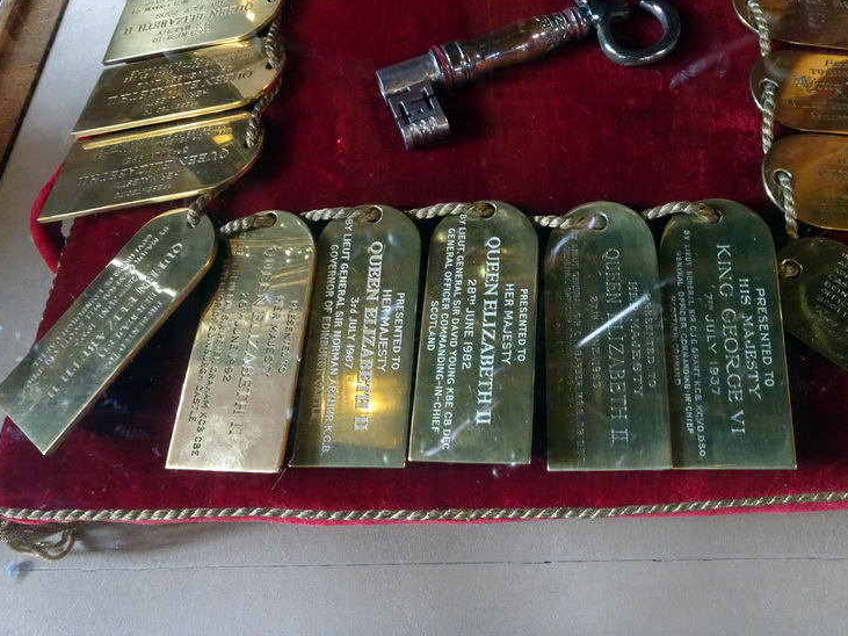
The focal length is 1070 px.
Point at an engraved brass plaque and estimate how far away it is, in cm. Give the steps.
Location: (725, 342)
Opposite edges: (711, 200), (737, 467)
Apparent span = √((737 - 711)² + (467 - 200)²) = 268 px
Real span ≈ 10.6 cm
Depth = focal length × real span / apparent span = 1070 × 10.6 / 268 = 42.3 cm
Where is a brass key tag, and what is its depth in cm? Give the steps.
Location: (477, 341)
Opposite edges: (468, 460), (491, 201)
Apparent span = √((491 - 468)² + (460 - 201)²) = 260 px
Real span ≈ 10.3 cm
Depth = focal length × real span / apparent span = 1070 × 10.3 / 260 = 42.4 cm
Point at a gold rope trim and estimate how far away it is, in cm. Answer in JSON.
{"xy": [560, 514], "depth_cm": 41.8}
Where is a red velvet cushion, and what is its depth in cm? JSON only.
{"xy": [535, 173], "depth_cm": 47.8}
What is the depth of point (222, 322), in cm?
43.4
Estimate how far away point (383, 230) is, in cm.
45.4
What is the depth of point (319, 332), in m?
0.431
